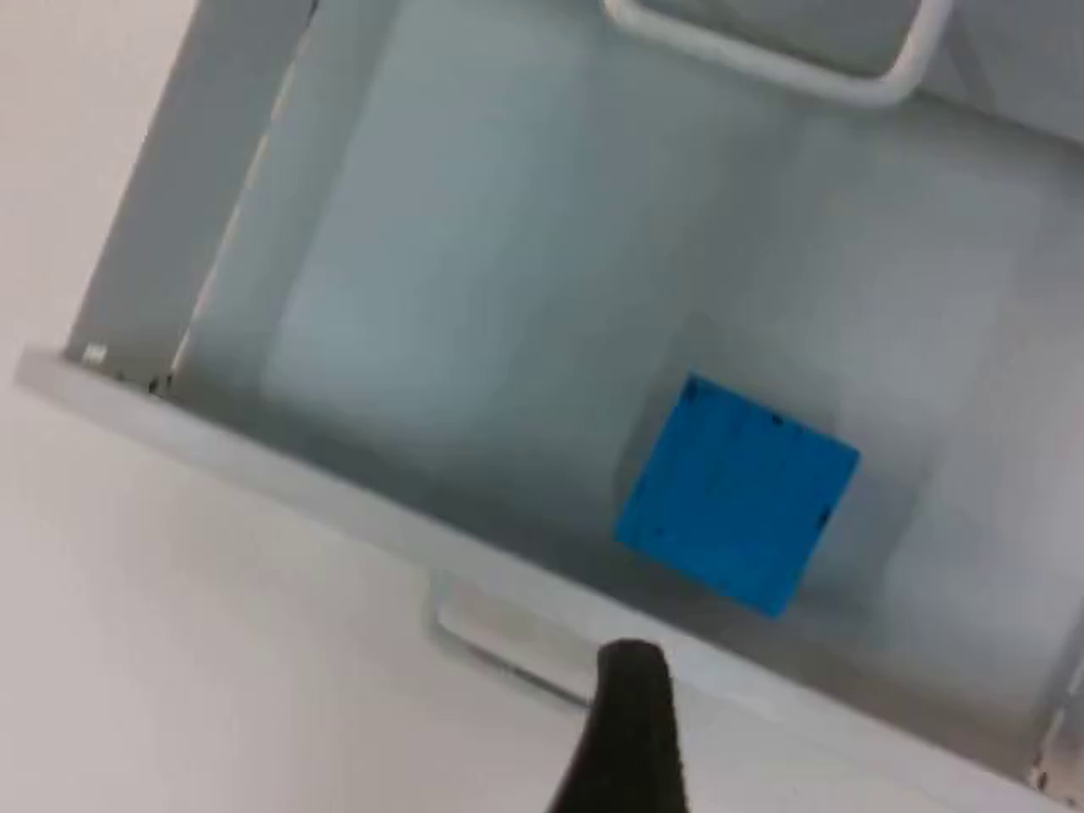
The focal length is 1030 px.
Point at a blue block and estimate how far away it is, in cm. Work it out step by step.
Location: (739, 490)
Edges: (652, 454), (819, 536)
Span in pixels = √((819 - 652)² + (536 - 454)²) = 186 px
True span ≈ 4.8 cm
Depth = focal length · true span / span in pixels = 1030 · 4.8 / 186 = 26.6 cm
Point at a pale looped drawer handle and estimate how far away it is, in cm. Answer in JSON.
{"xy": [859, 92], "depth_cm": 21.1}
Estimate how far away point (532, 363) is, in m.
0.338
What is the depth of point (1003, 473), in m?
0.322
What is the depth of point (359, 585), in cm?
33.6
